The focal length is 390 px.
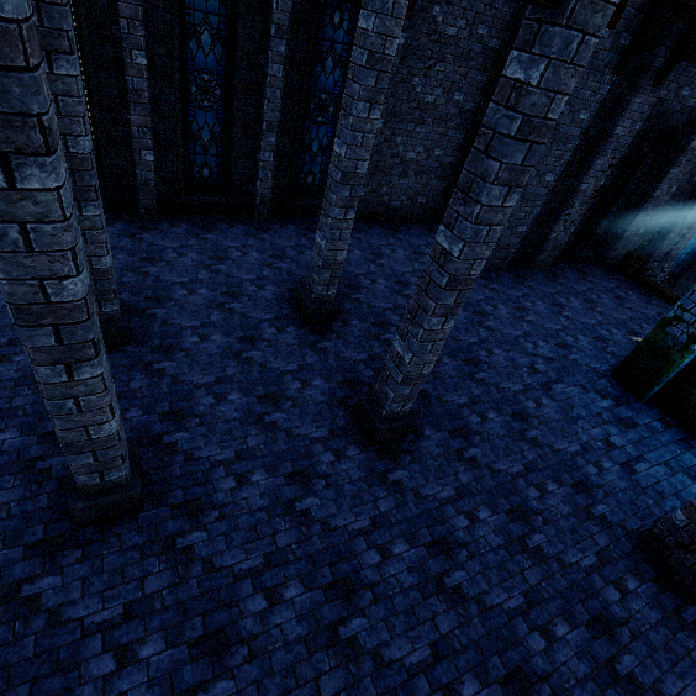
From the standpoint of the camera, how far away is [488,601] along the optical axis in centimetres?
509

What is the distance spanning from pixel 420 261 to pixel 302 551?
8.93 metres

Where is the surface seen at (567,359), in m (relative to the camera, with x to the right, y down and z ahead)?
(5.19, 0.26, 9.62)

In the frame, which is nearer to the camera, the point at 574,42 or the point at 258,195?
the point at 574,42

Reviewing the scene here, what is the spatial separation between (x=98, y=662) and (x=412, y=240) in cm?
1200

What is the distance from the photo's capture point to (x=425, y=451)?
659 cm

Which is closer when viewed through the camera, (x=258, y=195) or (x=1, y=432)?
(x=1, y=432)

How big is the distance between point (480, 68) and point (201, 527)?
43.2ft

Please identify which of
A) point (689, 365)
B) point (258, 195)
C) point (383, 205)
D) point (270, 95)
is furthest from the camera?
point (383, 205)

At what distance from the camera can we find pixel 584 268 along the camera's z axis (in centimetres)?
1430

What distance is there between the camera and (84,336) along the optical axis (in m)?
3.01

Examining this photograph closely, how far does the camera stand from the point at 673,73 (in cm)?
993

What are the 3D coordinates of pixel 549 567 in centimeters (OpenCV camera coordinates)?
(276, 300, 563)

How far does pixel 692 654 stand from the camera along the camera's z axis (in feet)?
17.2

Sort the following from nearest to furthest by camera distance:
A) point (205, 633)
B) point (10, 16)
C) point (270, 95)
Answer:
point (10, 16) < point (205, 633) < point (270, 95)

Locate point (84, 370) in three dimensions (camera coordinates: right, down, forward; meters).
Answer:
(-2.21, 0.19, 3.22)

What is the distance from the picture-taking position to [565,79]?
3357mm

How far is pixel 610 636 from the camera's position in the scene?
16.9 ft

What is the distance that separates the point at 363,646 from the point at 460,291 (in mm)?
4102

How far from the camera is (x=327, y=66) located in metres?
9.85

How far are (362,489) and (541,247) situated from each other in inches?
412

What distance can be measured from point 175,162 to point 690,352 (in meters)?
12.2

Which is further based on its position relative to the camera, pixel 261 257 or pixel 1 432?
pixel 261 257
